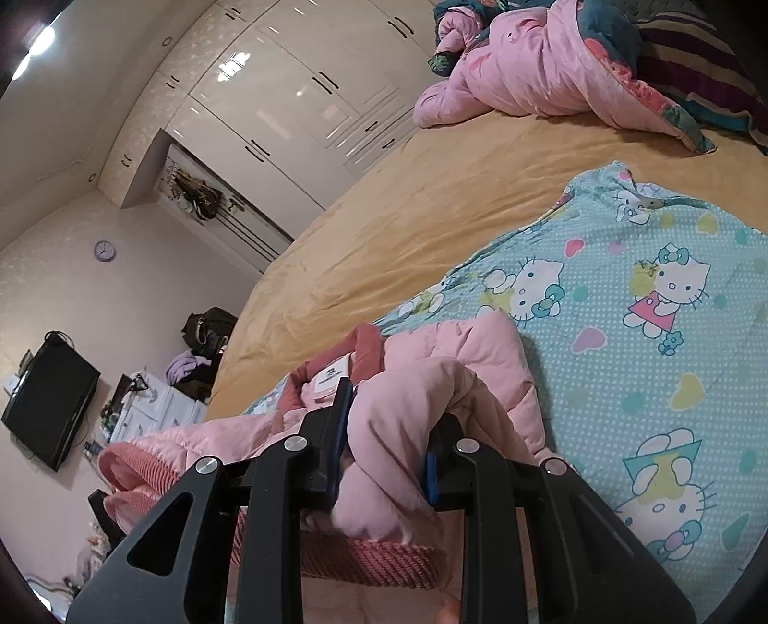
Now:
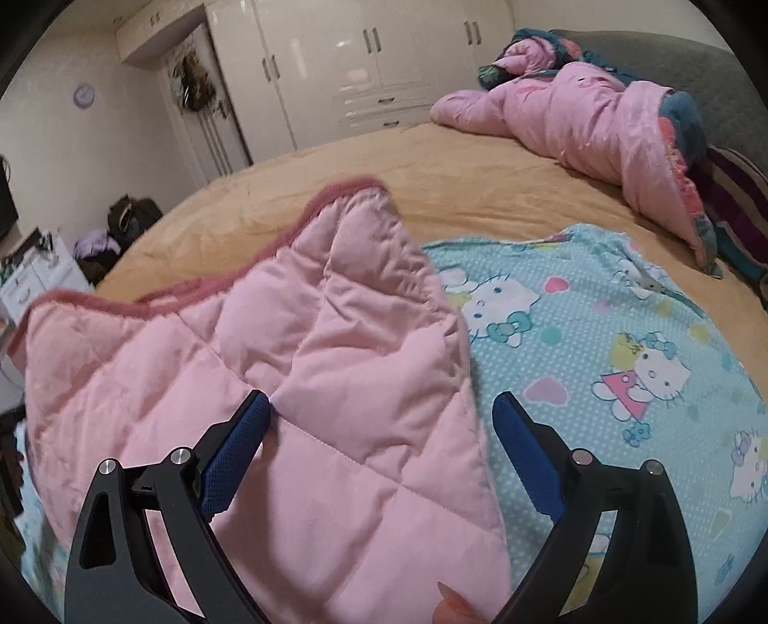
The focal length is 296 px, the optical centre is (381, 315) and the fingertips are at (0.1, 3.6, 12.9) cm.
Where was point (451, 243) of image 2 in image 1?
[484, 250]
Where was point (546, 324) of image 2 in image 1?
[575, 285]
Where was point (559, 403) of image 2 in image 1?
[600, 345]
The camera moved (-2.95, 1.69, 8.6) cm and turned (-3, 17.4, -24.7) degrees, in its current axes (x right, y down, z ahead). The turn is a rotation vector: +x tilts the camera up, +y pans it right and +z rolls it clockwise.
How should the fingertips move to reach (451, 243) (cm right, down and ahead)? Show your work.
Same point in image 1: (484, 250)
Lens distortion: too large to triangulate
Depth ≈ 35.0 cm
Right of the camera ≈ 8.7 cm
Down from the camera ≈ -8.9 cm
From the fingertips = (right, down, depth) − fingertips = (8.7, -8.9, 35.0) − (0.1, 3.6, 12.9) = (8.6, -12.5, 22.1) cm
Would closing now pinch that exact spot? no
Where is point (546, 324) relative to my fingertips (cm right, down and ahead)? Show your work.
Same point in image 1: (575, 285)
Lens distortion: too large to triangulate
Depth ≈ 24.1 cm
Right of the camera ≈ 15.2 cm
Down from the camera ≈ 0.8 cm
From the fingertips = (right, down, depth) − fingertips = (15.2, 0.8, 24.1) − (0.1, 3.6, 12.9) = (15.1, -2.8, 11.2) cm
Would closing now pinch that exact spot? no
